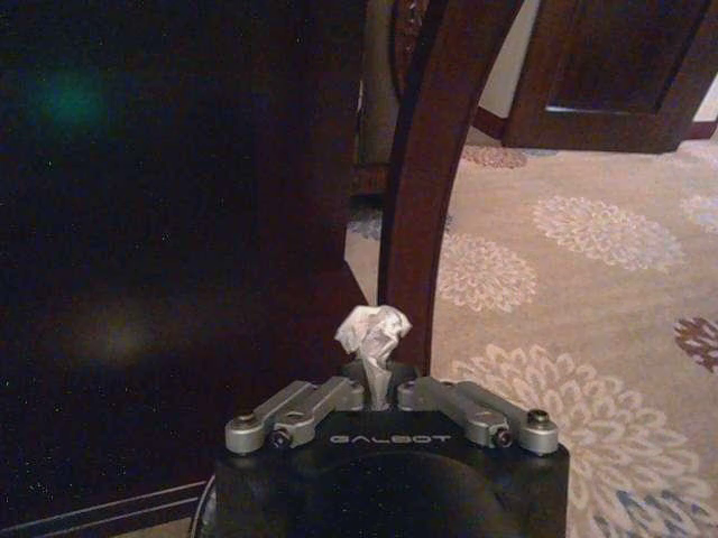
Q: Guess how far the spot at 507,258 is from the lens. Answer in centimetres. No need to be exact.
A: Roughly 114 cm
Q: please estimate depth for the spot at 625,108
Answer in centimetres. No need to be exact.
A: Roughly 188 cm
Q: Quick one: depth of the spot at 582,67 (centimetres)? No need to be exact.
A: Roughly 173 cm
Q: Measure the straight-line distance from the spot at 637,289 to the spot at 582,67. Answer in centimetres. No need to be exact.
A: Roughly 109 cm
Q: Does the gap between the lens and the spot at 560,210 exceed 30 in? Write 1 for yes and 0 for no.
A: 1
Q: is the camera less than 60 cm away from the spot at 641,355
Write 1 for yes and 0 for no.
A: 0
